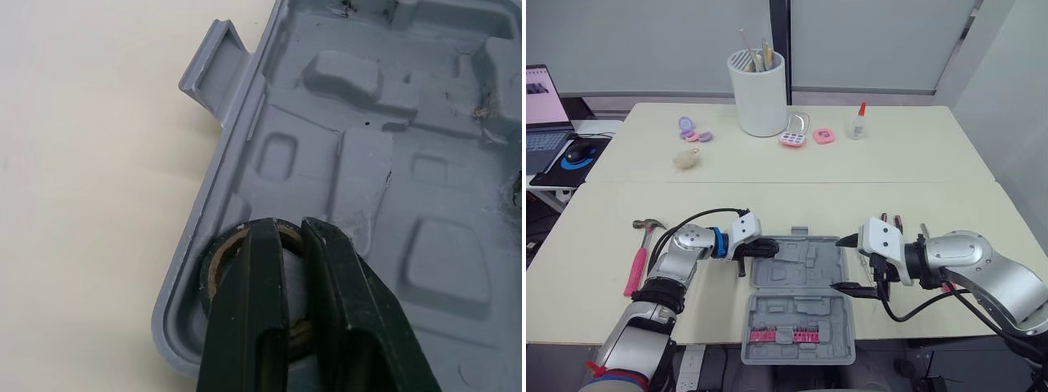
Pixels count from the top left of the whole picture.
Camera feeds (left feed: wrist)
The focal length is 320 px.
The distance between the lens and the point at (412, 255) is 11 cm.
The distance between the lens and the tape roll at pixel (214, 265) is 10 cm.
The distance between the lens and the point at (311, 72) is 14 cm.
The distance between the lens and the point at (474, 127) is 14 cm.
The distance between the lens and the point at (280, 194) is 12 cm.
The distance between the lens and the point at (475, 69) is 15 cm.
